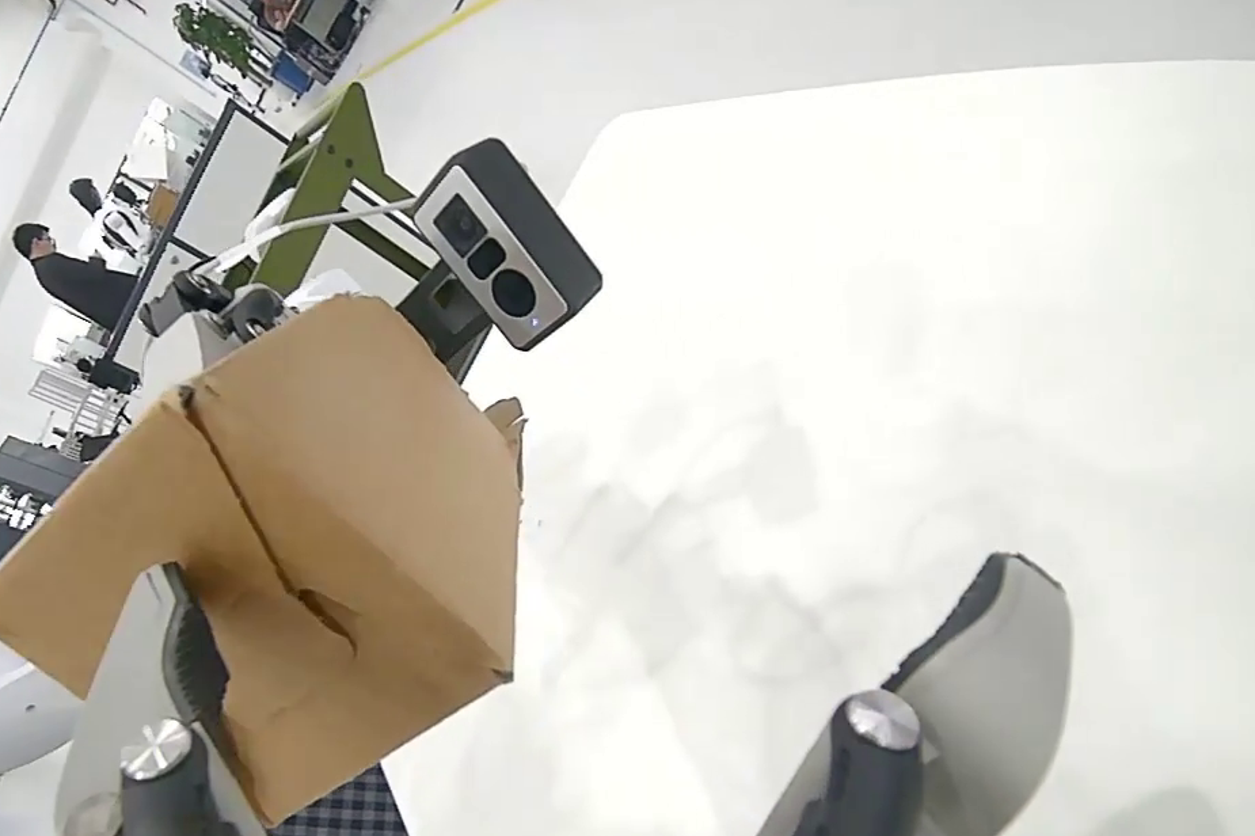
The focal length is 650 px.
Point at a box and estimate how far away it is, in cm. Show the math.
Location: (327, 489)
Edge pixels: (139, 420), (455, 709)
Apparent size = sqrt((455 - 139)**2 + (709 - 420)**2) = 428 px
Real size ~ 8.2 cm
Distance = focal length * real size / apparent size = 650 * 8.2 / 428 = 12.5 cm
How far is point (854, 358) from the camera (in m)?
0.332
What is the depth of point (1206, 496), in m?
0.207
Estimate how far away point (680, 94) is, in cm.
149.5
